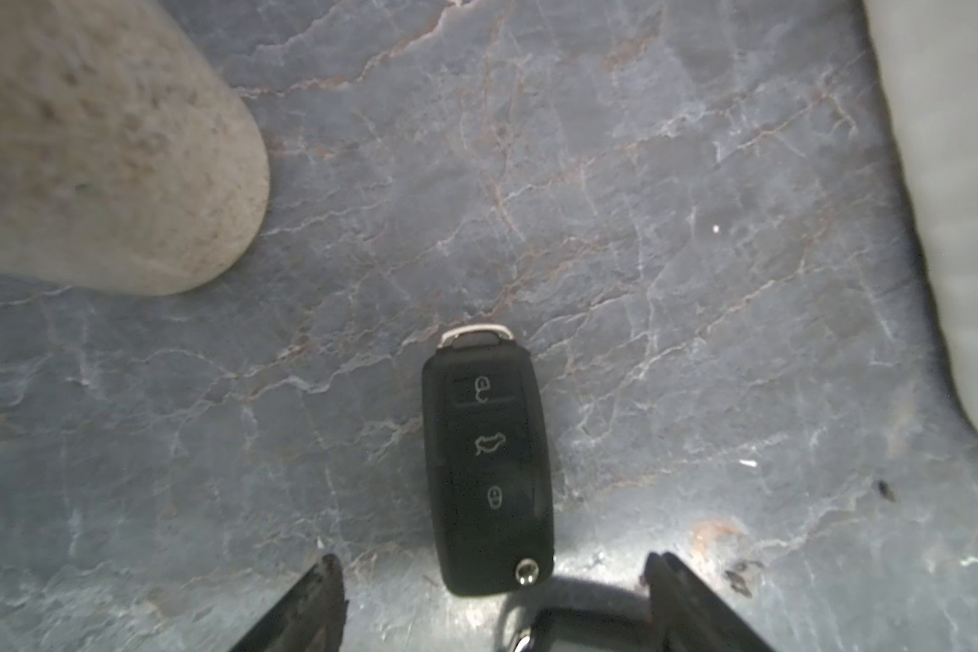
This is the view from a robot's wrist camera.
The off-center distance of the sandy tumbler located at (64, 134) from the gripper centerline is 0.063 metres to the left.
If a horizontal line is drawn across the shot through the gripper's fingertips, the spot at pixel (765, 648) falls below it.
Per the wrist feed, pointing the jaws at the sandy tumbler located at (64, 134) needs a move up.
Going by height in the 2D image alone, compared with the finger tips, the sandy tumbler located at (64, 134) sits higher.
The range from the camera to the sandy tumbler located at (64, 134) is 0.059 metres.
